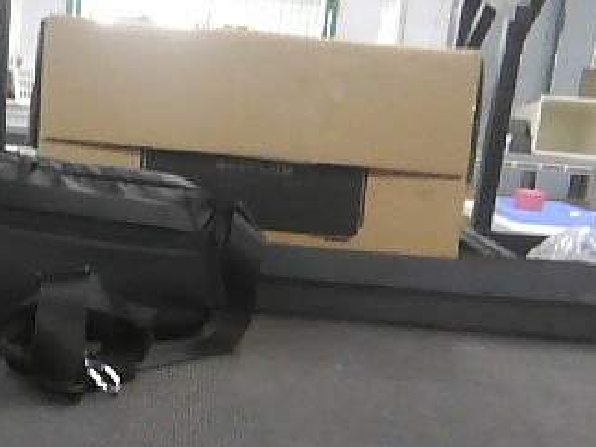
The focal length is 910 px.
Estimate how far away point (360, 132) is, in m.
0.938
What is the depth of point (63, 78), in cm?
92.9
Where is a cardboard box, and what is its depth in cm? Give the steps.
Position in the image: (325, 128)
Endpoints: (37, 116), (473, 155)
Size in pixels = √((473 − 37)² + (155 − 116)²) = 438 px
Real size ≈ 46.0 cm
Distance from the camera = focal length × real size / size in pixels = 910 × 46.0 / 438 = 95.6 cm
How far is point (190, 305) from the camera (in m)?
0.837
